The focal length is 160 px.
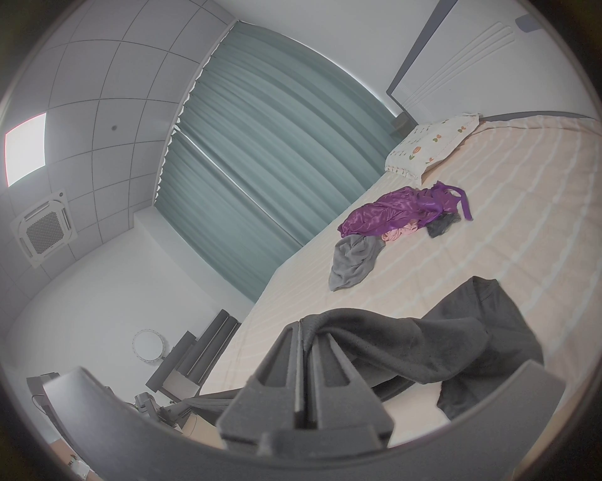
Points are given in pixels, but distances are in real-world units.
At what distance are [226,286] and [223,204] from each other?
4.860 ft

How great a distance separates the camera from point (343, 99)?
1.19m

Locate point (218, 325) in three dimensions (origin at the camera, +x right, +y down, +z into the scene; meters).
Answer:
(-1.309, 1.352, 2.248)

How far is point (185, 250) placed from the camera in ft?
8.25

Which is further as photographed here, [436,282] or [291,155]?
[291,155]

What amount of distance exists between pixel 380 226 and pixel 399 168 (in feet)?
1.85

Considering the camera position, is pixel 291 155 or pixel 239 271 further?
pixel 239 271

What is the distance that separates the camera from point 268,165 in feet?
5.39

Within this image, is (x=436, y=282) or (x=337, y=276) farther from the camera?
(x=337, y=276)

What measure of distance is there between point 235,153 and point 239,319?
2.50 m

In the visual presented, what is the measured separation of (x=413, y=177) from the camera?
1.998 feet

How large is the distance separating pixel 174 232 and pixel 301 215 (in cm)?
243.1

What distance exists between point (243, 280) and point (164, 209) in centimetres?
201.9

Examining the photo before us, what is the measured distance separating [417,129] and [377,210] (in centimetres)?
87.6

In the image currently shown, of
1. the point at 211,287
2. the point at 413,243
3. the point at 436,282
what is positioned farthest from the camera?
the point at 211,287

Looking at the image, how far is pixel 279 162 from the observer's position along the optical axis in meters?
1.60

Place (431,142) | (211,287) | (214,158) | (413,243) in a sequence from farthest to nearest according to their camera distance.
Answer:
(211,287), (214,158), (431,142), (413,243)

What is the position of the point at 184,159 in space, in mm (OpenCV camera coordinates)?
(-1659, -1160, 1861)

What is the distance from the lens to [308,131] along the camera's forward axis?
1.40 m

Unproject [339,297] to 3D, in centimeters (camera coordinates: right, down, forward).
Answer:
(12.7, 18.4, 50.3)

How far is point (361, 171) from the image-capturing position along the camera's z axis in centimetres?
144.8

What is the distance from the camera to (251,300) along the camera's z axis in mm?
2795

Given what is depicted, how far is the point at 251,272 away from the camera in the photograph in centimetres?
245.2
